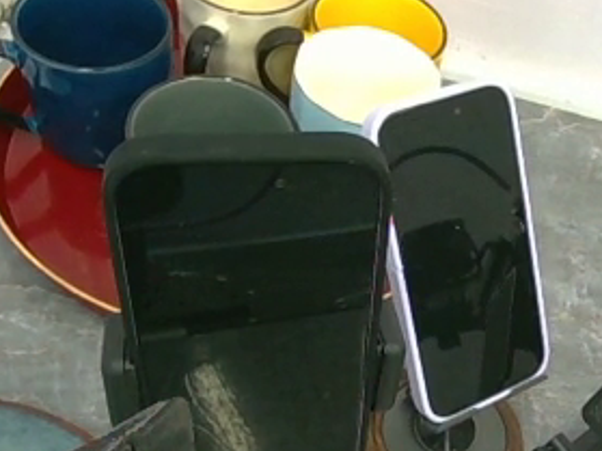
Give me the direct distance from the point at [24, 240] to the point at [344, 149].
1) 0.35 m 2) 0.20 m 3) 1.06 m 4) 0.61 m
1
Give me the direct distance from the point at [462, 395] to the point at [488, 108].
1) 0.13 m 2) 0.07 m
1
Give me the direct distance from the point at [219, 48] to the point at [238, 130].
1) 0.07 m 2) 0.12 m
1
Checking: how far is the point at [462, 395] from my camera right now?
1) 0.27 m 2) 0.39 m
2
